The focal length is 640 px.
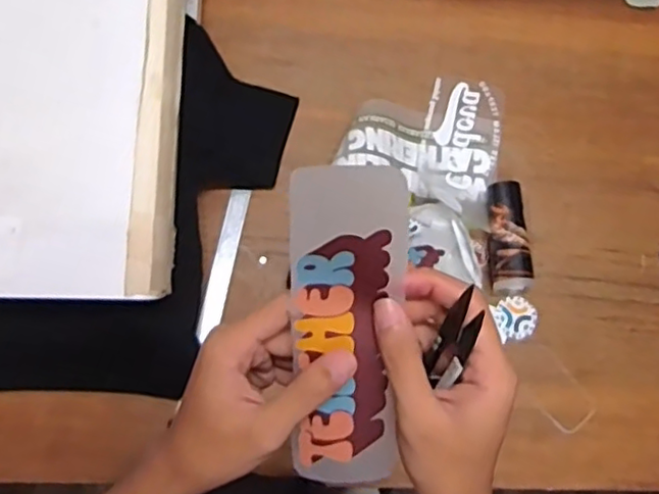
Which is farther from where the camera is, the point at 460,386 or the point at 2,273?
the point at 2,273

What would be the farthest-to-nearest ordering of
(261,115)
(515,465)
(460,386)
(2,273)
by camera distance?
(261,115) > (515,465) > (2,273) > (460,386)

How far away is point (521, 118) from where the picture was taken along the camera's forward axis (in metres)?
0.902

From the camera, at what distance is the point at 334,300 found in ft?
1.105

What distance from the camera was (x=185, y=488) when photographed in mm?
351

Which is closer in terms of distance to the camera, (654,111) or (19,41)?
(19,41)

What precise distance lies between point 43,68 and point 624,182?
2.469ft

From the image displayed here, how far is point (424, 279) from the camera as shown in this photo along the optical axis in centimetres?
32.6

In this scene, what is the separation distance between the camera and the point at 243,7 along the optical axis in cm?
92.0

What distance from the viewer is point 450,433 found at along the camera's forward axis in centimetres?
32.3

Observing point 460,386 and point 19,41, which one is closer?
point 460,386

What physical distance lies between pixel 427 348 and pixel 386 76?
626 millimetres

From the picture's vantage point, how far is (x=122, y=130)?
676 mm

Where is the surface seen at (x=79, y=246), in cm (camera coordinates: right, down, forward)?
(-25.8, -0.1, 65.9)

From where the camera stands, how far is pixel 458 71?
91.2 cm

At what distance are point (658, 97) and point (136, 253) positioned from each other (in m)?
0.760

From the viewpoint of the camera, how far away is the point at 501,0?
3.133 feet

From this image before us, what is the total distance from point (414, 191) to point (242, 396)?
0.560 m

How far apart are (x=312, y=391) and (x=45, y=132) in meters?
0.483

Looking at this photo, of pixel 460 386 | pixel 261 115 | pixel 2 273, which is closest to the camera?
pixel 460 386

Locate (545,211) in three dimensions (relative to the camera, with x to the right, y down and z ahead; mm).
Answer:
(295, -48, 875)

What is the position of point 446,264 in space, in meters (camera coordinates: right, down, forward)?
(0.148, 0.023, 0.809)

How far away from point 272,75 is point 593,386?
0.597 metres
